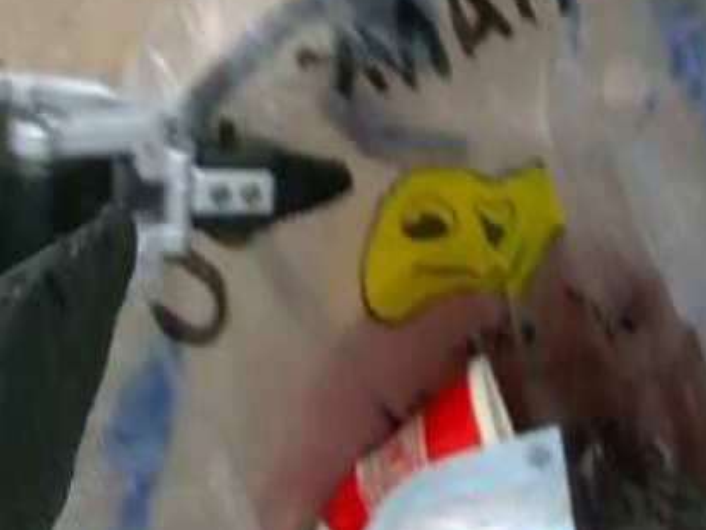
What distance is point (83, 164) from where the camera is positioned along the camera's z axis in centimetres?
22.7

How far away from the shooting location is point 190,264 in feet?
0.886

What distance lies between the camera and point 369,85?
0.876 feet

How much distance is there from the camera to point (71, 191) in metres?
0.224

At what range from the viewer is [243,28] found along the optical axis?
259mm

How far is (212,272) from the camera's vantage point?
0.279 metres

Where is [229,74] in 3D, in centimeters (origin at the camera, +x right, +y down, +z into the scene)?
(-3.7, -4.4, 26.1)

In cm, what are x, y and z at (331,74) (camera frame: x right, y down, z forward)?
(-0.6, -4.5, 26.4)

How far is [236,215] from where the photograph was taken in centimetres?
26.7

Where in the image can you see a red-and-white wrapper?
(403,462)

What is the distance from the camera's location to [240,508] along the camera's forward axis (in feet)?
1.032
